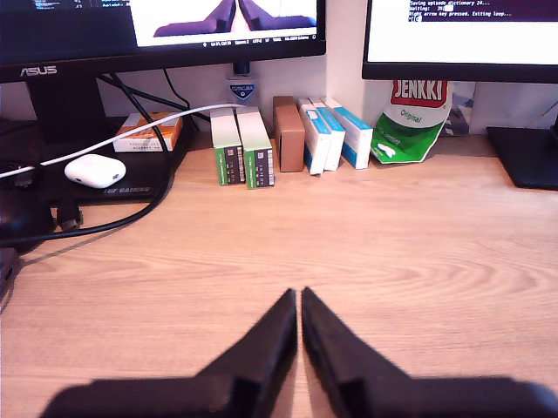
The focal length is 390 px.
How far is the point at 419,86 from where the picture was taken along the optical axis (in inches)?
20.49

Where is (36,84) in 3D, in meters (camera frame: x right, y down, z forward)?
(-0.308, -0.163, 0.483)

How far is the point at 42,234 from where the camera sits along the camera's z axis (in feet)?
1.172

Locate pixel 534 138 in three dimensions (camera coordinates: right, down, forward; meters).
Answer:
(0.337, -0.108, 0.545)

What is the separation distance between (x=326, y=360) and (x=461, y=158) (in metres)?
0.500

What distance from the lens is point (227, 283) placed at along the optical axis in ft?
1.067

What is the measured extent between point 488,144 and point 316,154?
0.852 feet

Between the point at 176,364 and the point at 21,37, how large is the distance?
355 millimetres

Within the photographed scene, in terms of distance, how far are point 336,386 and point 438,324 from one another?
0.234m

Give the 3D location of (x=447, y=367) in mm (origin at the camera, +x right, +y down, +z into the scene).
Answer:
(102, 97, 254)

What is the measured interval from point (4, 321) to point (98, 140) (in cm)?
29.6

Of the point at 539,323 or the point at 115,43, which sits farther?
the point at 115,43

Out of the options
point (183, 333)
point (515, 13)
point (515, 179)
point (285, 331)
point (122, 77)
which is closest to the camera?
point (285, 331)

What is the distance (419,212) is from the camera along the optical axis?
1.347 feet

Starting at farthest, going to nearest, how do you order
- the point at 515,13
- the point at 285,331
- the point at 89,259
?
the point at 515,13
the point at 89,259
the point at 285,331

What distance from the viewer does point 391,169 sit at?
0.498 m

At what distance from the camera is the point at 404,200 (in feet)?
1.413

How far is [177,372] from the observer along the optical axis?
256 millimetres

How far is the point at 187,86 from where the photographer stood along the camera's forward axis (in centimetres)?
57.4

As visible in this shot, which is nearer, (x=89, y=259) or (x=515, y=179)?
(x=89, y=259)

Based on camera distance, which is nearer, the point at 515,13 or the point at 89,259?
the point at 89,259

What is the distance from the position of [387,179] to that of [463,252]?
15.0 cm

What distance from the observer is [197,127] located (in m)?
0.618
